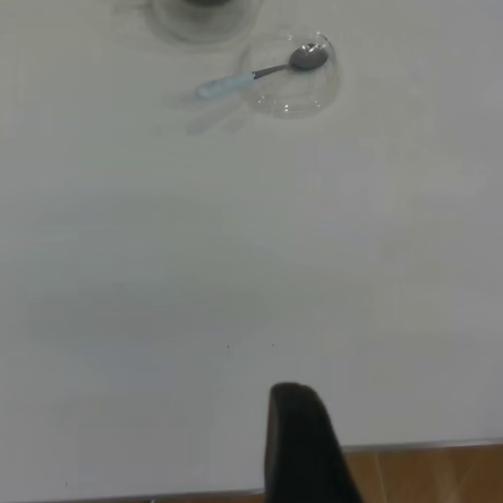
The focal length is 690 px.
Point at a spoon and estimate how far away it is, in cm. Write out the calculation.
Position in the image: (310, 56)
Opposite edges: (196, 90), (326, 52)
Size in the image = √((326 − 196)² + (90 − 52)²) = 135 px
True size ≈ 11.7 cm
Depth = focal length × true size ÷ size in the image = 690 × 11.7 ÷ 135 = 59.8 cm
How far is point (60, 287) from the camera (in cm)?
50.3
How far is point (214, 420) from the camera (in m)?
0.463
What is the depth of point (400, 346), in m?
0.487
